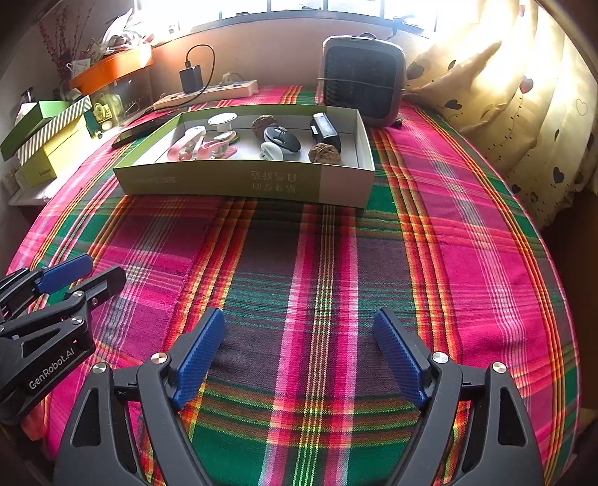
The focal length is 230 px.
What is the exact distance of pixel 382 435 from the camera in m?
0.079

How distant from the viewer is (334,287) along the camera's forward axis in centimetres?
13.2

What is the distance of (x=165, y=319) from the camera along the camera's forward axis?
11.7 cm

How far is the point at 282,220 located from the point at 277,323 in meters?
0.076

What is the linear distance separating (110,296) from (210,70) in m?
0.647

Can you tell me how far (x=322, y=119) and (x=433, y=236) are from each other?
6.42 inches

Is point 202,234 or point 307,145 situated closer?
point 202,234

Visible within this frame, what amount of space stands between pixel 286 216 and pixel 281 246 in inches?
1.10

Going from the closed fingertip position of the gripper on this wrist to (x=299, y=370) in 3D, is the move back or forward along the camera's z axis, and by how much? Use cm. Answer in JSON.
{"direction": "back", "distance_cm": 2.6}

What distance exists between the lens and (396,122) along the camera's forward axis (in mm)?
287

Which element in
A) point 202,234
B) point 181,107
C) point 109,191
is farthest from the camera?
point 181,107

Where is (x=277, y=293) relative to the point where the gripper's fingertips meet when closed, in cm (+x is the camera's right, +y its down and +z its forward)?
(-1.2, -1.2, 0.1)

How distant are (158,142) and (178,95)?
325 millimetres

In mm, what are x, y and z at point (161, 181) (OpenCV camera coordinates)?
(-120, -61, 171)

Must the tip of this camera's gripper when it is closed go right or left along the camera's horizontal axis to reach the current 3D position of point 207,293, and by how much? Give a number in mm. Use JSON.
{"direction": "left", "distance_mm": 55}

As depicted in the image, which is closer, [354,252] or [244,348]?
[244,348]

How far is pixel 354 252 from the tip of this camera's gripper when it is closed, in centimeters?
5.4

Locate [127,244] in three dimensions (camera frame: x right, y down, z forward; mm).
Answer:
(-141, -5, 153)

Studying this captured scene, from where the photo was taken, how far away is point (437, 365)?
6.3cm

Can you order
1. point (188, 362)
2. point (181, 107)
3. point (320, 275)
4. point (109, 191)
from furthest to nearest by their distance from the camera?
1. point (181, 107)
2. point (109, 191)
3. point (320, 275)
4. point (188, 362)

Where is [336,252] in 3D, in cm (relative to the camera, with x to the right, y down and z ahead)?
(2.5, 0.1, 14.8)

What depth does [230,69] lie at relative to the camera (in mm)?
459

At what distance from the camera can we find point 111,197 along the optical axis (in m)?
0.196

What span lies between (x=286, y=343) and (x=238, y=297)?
0.038 metres

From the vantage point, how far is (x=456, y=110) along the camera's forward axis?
0.380 metres

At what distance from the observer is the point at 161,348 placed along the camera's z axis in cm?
10.6

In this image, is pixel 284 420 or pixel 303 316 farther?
pixel 303 316
